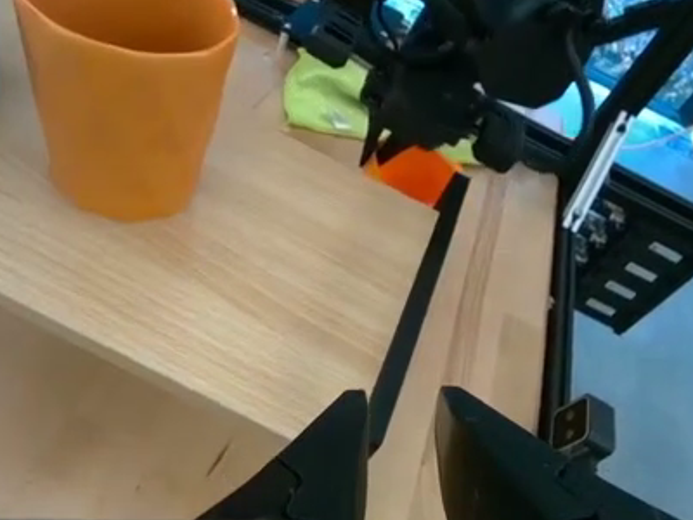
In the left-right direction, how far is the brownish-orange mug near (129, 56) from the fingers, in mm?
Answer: left by 87 mm
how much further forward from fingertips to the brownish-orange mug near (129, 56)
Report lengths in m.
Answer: about 0.130 m
